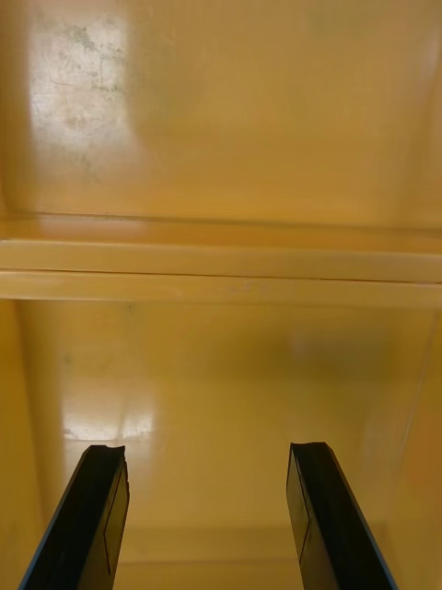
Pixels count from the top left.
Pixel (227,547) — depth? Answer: Roughly 32.0 centimeters
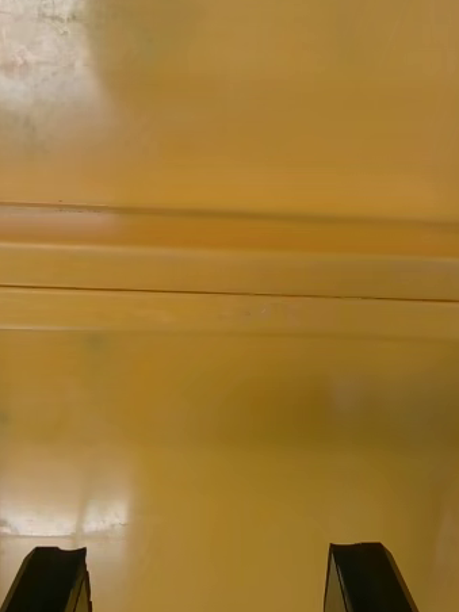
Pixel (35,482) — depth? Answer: Roughly 26.9 centimeters
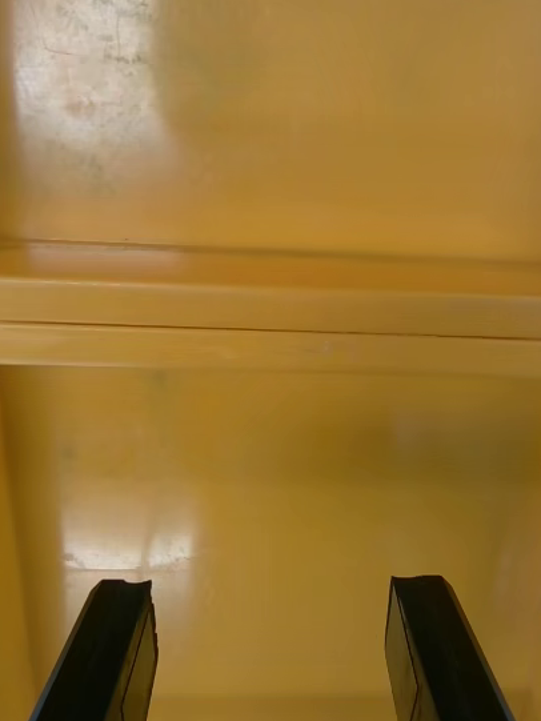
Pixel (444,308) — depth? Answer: Roughly 18.0 centimeters
